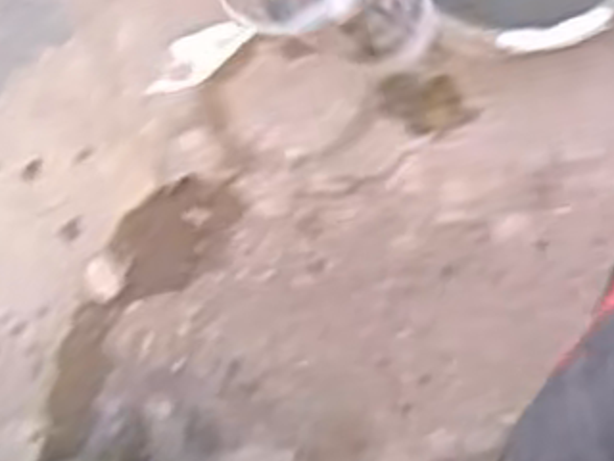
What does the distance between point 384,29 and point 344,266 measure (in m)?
0.575

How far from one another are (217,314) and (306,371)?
0.101 meters

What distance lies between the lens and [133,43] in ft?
4.651

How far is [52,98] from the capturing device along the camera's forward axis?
4.687ft

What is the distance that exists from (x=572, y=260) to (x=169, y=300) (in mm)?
384

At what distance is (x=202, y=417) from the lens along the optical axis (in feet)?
4.256

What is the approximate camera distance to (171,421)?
130.2 centimetres

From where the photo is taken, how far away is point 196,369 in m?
1.312

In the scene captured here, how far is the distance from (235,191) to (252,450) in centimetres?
24.8

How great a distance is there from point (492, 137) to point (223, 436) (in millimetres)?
381

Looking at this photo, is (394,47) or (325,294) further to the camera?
(325,294)

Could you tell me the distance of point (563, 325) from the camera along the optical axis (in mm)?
1318

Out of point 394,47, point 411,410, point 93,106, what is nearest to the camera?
point 394,47

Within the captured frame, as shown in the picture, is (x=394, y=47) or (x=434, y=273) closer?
(x=394, y=47)

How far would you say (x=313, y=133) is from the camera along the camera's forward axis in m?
1.346

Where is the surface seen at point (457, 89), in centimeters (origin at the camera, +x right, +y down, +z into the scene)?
(14.4, -13.6, 135.2)

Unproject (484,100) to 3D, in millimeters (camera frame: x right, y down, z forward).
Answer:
(170, -124, 1349)

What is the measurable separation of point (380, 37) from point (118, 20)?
67.3 cm

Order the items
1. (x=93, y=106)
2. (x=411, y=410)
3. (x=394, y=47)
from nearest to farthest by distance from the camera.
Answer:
(x=394, y=47) → (x=411, y=410) → (x=93, y=106)

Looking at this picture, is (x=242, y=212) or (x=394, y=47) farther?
(x=242, y=212)

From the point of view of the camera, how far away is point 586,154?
1.344 metres

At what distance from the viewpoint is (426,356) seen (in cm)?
131.7

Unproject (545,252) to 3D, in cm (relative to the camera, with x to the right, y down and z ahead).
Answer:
(22.5, 2.1, 133.7)
